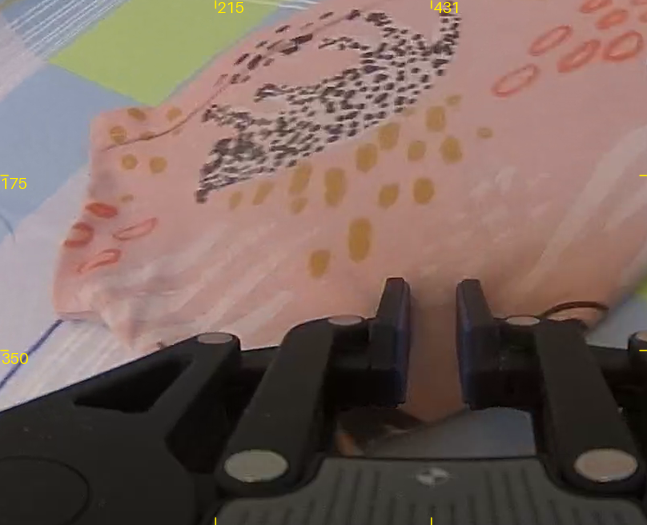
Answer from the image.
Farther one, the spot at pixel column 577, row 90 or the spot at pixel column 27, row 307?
spot at pixel column 27, row 307
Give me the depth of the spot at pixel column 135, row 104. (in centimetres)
31.5
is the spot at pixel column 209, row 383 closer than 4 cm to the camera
nope
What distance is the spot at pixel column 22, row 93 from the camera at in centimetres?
36.8
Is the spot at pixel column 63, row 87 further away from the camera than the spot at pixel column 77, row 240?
yep
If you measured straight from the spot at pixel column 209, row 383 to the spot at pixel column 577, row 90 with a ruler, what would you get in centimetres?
17.3
